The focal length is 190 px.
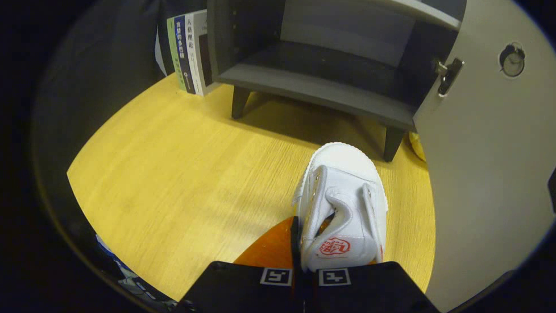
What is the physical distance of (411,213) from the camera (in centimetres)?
24.2

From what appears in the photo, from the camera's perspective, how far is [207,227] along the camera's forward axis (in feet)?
0.800

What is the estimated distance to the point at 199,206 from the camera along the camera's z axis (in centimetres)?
26.4

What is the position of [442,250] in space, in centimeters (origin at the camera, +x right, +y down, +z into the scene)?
(12.8, 9.5, 8.8)

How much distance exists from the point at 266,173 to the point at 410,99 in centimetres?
29.7

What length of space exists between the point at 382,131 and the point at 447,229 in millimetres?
314

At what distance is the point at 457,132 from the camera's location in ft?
0.368

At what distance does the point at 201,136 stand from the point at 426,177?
1.520 feet

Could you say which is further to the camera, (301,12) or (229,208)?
(301,12)

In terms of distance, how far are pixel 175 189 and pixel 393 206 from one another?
36.4 cm

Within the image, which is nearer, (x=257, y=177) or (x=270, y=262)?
(x=270, y=262)

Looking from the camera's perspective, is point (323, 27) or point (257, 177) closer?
point (257, 177)

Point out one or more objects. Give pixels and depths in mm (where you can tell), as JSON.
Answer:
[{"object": "round handle", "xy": [511, 60]}, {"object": "yellow wooden tabletop", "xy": [183, 178], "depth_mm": 294}, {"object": "grey shoe cabinet", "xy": [320, 90], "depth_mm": 257}, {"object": "white shoe", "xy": [345, 206]}, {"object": "cabinet door", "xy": [490, 161]}]

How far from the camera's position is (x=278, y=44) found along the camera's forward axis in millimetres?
402

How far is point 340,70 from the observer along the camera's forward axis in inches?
12.24

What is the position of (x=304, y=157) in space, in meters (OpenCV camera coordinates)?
(0.045, 0.003, 0.321)

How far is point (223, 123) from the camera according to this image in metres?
0.378

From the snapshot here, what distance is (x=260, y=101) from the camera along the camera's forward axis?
1.390 feet
